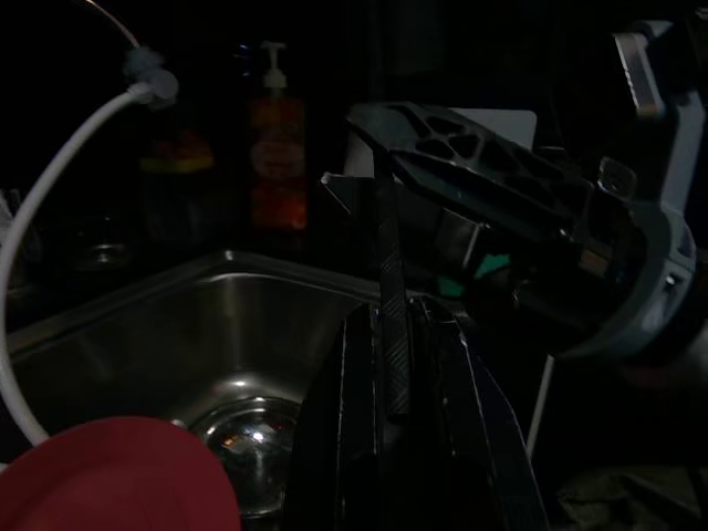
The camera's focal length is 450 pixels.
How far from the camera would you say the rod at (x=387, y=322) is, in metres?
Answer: Roughly 0.091 m
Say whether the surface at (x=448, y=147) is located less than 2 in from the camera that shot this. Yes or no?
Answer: No
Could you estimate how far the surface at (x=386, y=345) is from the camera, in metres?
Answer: Roughly 0.087 m
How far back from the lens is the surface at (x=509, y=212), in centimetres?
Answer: Roughly 13.0 cm
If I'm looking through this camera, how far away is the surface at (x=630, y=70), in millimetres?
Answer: Roughly 136 mm
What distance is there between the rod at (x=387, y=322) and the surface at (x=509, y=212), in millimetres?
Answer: Roughly 60 mm
